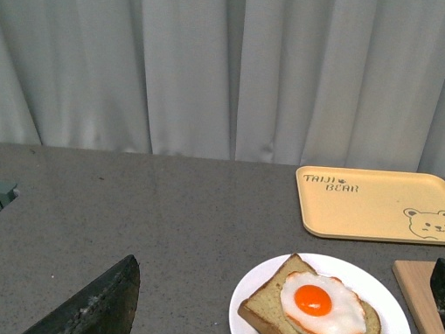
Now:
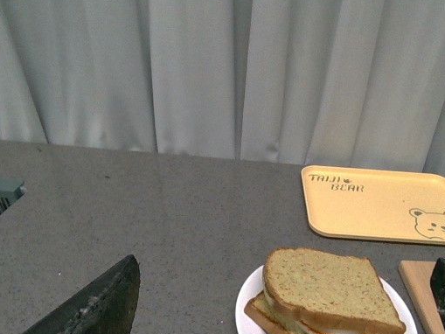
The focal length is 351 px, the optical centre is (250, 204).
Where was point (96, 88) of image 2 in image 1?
[90, 90]
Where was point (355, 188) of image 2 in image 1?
[350, 188]
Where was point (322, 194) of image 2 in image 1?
[316, 195]
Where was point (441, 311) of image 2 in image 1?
on the gripper
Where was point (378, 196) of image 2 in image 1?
[372, 196]
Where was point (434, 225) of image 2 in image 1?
[428, 224]
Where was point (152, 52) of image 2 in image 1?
[146, 53]
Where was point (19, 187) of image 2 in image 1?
[12, 189]
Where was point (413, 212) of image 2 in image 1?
[408, 212]
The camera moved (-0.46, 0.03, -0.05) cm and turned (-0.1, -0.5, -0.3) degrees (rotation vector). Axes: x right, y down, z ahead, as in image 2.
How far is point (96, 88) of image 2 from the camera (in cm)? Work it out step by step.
Same point in image 1: (90, 90)
Lens distortion: small
Corrected for the turn = (90, 90) rotated by (0.1, 0.5, 0.3) degrees = (94, 89)
Shift in x = 94 - 96 = -2 px, too small to triangulate
Estimated depth ≈ 70.6 cm
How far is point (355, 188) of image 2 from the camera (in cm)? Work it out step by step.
Same point in image 1: (350, 188)
Lens distortion: small
Corrected for the turn = (350, 188) rotated by (0.1, 0.5, 0.3) degrees = (353, 188)
Shift in x = 353 - 355 = -2 px, too small to triangulate
Estimated depth ≈ 68.3 cm
